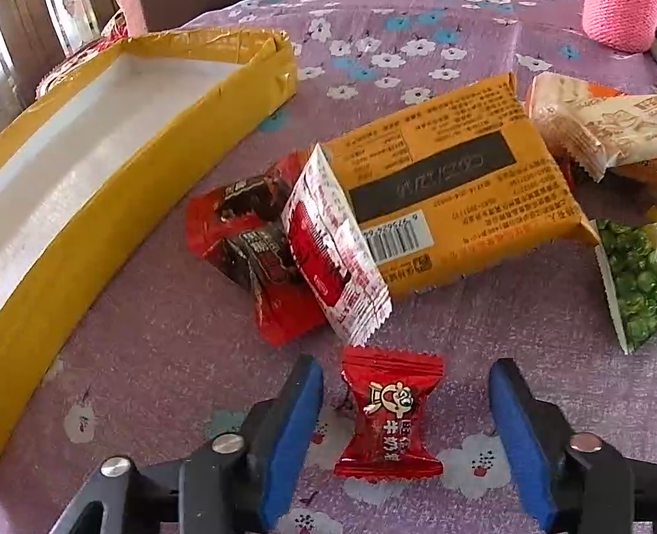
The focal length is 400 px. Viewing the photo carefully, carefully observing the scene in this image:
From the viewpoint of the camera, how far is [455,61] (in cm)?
24.7

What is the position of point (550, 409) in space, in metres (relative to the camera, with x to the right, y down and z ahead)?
(0.052, 0.035, 0.080)

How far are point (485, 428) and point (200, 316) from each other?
11.4cm

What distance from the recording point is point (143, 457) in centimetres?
12.3

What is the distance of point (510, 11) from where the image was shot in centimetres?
32.9

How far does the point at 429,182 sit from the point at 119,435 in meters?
0.15

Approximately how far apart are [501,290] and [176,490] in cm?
12.5

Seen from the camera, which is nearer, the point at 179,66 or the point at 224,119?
the point at 224,119

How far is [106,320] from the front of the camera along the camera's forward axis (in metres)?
0.16

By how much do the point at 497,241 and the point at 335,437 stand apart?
0.08 meters

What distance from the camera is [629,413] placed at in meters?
0.10

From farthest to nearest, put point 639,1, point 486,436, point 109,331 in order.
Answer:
point 639,1
point 109,331
point 486,436

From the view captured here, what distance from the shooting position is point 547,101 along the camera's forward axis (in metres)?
0.15

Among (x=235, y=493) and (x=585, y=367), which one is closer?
(x=235, y=493)

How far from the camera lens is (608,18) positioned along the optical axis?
24.1cm

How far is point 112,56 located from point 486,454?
42.7cm

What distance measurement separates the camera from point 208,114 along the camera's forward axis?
19.1 centimetres

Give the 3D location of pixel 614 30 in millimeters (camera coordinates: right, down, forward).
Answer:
(245, -218, 244)

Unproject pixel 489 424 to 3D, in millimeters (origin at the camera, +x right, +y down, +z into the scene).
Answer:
(49, 50, 111)

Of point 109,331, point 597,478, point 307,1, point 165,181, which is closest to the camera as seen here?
point 597,478

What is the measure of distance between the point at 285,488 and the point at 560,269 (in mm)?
127

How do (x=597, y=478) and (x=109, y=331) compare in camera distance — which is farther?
(x=109, y=331)

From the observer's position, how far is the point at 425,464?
0.10 meters
